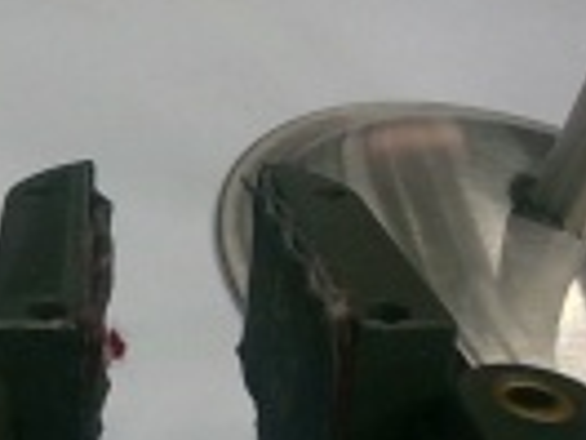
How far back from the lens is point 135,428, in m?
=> About 0.171 meters from the camera.
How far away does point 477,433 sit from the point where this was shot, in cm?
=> Estimated at 7.3 centimeters.
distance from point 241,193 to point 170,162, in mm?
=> It comes to 22 millimeters.
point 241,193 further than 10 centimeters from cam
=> Yes
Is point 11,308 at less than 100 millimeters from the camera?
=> Yes
